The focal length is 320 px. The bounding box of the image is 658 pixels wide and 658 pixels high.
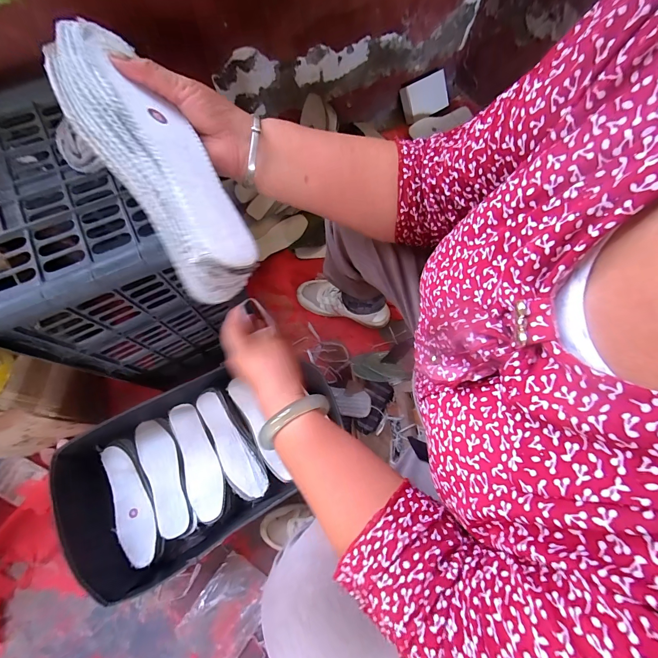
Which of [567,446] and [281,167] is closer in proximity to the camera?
[567,446]

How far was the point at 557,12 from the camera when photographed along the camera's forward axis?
0.794m

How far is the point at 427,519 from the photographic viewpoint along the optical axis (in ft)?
0.844

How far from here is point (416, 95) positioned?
3.324ft

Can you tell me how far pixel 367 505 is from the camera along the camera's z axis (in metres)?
0.256

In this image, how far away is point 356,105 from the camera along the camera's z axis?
95.7cm

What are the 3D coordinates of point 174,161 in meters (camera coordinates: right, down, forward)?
(-0.118, -0.128, 0.246)

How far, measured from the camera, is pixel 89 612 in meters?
0.641

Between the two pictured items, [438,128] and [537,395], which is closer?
[537,395]

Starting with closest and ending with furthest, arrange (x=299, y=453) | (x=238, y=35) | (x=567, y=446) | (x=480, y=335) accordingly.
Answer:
(x=567, y=446)
(x=480, y=335)
(x=299, y=453)
(x=238, y=35)

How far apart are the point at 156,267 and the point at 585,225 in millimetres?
392

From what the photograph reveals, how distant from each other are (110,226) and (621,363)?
0.487 m

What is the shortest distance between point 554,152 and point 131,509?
2.612ft

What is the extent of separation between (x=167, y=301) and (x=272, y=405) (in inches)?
10.87

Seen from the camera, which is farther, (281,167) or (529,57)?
(529,57)

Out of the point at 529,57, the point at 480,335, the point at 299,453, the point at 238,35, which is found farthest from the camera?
the point at 529,57

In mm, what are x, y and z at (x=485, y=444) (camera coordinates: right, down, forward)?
(109, 80, 224)

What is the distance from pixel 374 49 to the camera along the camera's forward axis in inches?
32.92

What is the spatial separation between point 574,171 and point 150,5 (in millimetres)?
713

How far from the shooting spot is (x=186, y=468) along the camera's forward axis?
63.7 cm

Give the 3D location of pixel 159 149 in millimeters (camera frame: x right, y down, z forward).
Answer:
(-127, -134, 241)

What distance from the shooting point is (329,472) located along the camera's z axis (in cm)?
26.7

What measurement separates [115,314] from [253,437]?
349 millimetres
